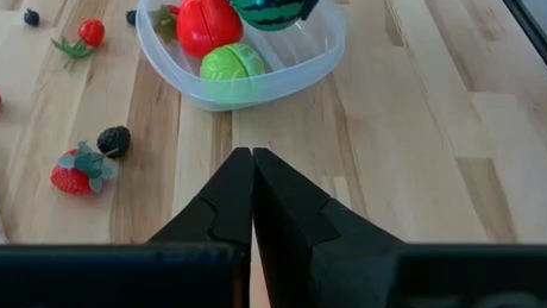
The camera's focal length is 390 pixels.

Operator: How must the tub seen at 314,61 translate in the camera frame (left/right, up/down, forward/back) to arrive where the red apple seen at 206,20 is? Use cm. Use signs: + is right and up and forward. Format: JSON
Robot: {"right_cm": -8.8, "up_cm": 3.5, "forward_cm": 1.1}
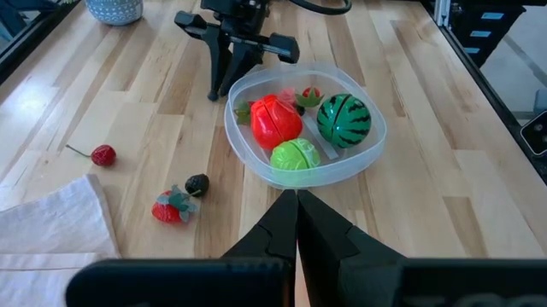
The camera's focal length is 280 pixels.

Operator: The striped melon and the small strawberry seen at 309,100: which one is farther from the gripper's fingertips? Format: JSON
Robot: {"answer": "small strawberry"}
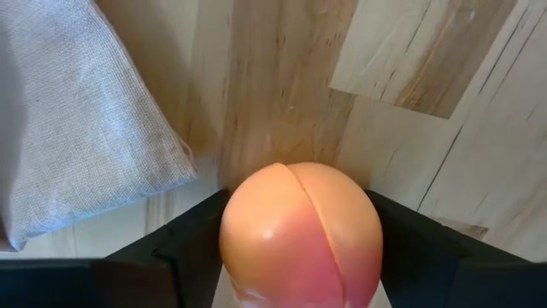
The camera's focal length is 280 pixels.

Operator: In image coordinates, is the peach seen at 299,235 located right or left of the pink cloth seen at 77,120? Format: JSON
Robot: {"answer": "right"}
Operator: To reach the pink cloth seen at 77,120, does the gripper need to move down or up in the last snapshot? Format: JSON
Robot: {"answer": "up"}
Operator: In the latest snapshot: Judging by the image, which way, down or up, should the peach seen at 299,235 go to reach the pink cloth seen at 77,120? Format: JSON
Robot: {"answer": "up"}
